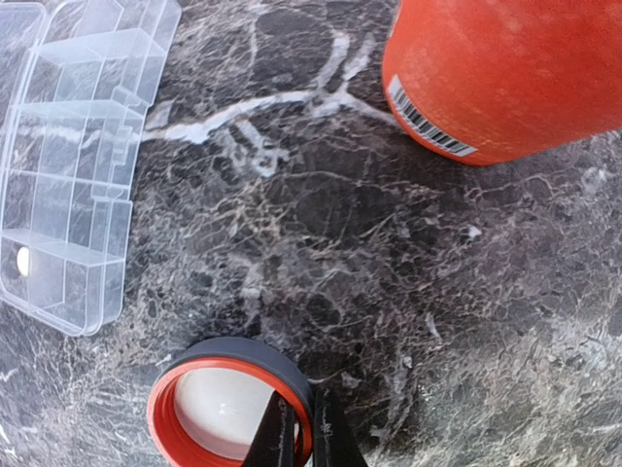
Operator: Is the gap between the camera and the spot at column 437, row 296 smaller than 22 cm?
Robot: yes
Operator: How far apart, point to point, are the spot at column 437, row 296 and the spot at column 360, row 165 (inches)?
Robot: about 1.8 in
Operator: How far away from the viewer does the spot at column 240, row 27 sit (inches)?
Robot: about 3.9 in
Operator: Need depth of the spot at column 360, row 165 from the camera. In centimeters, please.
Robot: about 9.6 cm
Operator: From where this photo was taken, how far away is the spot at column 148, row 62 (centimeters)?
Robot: about 9.4 cm
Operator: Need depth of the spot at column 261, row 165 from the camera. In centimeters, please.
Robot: about 9.9 cm
